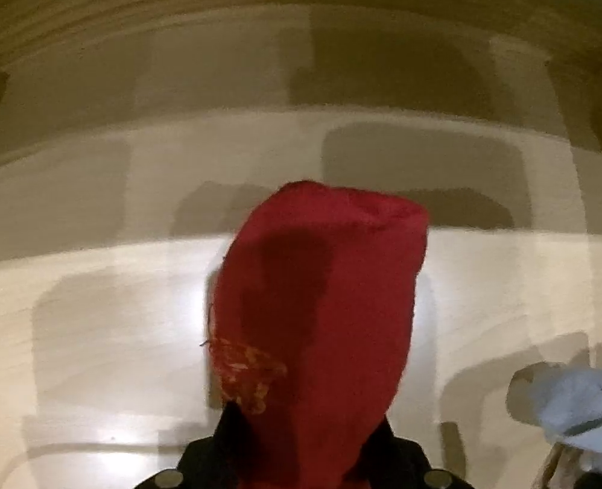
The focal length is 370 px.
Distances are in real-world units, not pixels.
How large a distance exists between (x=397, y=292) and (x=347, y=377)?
0.025m

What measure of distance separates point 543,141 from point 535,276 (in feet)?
0.239

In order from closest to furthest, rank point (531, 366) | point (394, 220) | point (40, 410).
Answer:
1. point (394, 220)
2. point (40, 410)
3. point (531, 366)

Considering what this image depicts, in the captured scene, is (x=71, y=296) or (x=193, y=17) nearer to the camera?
(x=71, y=296)

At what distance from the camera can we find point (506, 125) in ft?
0.517

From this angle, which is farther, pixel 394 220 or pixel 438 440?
pixel 438 440

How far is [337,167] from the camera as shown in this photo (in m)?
0.145

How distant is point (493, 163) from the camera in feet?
0.500

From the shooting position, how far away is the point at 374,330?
90 mm

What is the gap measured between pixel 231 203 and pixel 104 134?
0.067 meters

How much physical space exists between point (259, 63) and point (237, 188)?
0.200ft

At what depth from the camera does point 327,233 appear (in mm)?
96

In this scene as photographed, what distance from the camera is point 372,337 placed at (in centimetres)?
9.0

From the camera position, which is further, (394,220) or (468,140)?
(468,140)

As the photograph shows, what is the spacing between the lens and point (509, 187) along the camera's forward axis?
0.151m

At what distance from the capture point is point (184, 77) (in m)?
0.148

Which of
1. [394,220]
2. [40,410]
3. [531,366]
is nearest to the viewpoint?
[394,220]

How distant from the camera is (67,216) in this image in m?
0.133

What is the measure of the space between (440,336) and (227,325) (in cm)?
8.4

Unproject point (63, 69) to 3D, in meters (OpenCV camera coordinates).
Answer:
(-0.118, -0.095, 0.146)

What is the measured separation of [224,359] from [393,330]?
49mm

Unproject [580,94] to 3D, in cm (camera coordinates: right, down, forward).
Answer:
(17.2, -10.4, 17.1)

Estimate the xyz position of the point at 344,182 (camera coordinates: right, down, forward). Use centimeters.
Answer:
(1.7, -2.4, 14.4)
